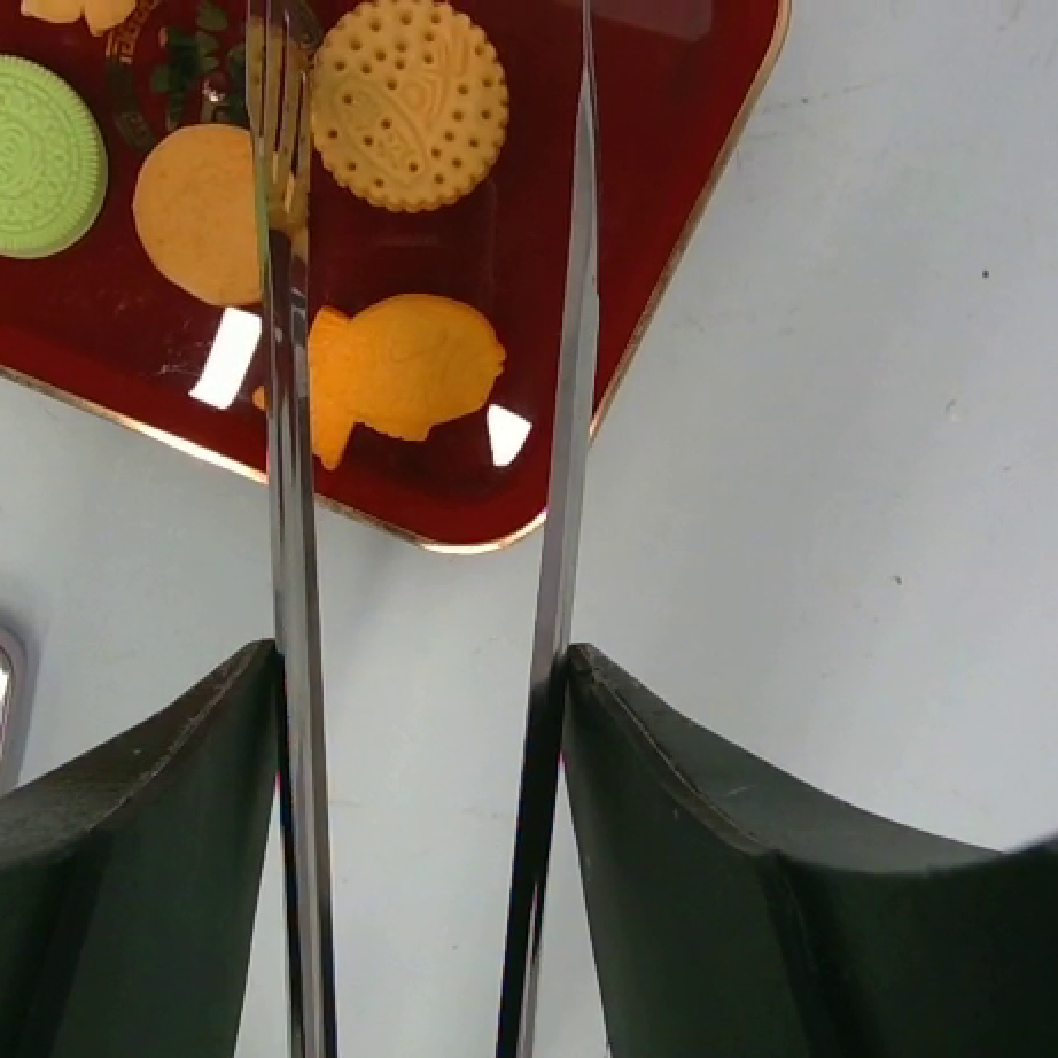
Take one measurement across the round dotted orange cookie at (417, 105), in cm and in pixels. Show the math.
Actual size ≈ 4.6 cm
Opposite edges: (313, 105), (508, 105)
Apparent size = 508 - 313 = 195 px
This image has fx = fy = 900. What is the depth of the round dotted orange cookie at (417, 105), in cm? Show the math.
Depth = focal length * actual size / apparent size = 900 * 4.6 / 195 = 21.2 cm
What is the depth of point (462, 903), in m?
0.292
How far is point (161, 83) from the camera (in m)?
0.215
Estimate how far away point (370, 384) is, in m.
0.226
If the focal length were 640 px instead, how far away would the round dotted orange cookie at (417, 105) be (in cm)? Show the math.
Depth = focal length * actual size / apparent size = 640 * 4.6 / 195 = 15.1 cm
